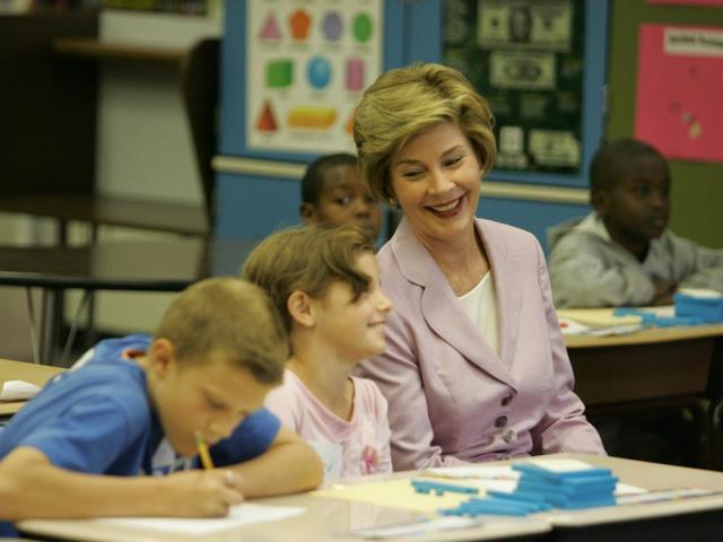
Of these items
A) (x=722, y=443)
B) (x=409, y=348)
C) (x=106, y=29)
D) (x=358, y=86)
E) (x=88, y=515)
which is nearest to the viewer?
(x=88, y=515)

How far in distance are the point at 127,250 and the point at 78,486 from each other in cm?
588

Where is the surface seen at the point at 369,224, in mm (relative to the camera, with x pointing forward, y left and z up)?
(8076, -24, 135)

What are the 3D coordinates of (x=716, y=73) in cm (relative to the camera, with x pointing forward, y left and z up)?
(970, -123, 68)

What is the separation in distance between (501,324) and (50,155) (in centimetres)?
841

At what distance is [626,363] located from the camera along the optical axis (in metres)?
7.24

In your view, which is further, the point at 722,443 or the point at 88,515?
the point at 722,443

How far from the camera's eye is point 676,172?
9910 millimetres

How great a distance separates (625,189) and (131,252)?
71.4 inches

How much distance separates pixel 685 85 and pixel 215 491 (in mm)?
6302

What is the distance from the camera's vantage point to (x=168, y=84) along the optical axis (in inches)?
536

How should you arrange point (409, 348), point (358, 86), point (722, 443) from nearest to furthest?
point (409, 348) → point (722, 443) → point (358, 86)

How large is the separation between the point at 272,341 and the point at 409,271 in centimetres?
154

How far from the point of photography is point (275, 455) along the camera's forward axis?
4177 millimetres

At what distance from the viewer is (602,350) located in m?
7.11

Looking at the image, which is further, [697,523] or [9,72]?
[9,72]

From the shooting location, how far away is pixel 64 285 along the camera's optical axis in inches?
320

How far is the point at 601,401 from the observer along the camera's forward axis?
7.19 m

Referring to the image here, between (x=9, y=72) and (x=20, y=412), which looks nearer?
(x=20, y=412)

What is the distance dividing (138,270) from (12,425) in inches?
185

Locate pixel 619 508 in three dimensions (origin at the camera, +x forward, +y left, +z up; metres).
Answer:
(3.98, -0.37, -0.34)

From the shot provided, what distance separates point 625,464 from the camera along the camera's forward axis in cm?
472

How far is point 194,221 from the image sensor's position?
12.1 metres
